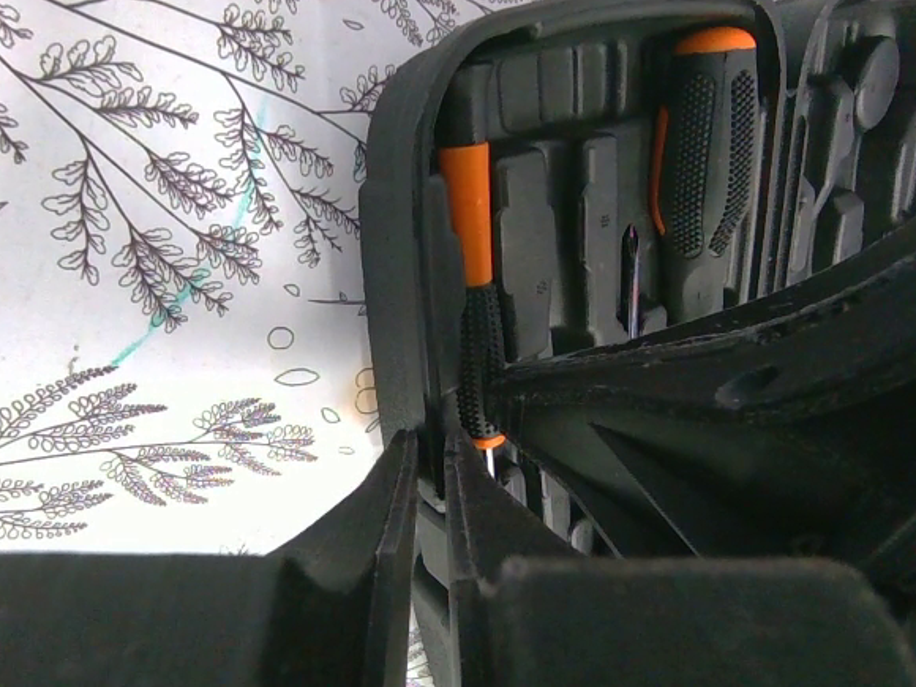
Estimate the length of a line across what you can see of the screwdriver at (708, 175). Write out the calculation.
Actual span ≈ 2.8 cm
Opposite edges: (653, 169), (750, 180)
Apparent span = √((750 - 653)² + (180 - 169)²) = 98 px
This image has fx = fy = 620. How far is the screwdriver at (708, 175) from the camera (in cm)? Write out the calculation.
Depth = focal length × actual span / apparent span = 620 × 2.8 / 98 = 17.7 cm
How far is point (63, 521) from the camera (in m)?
0.13
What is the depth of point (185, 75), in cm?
11.7
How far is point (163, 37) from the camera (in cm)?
11.3
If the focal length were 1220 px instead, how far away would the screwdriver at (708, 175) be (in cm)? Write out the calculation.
Depth = focal length × actual span / apparent span = 1220 × 2.8 / 98 = 34.9 cm
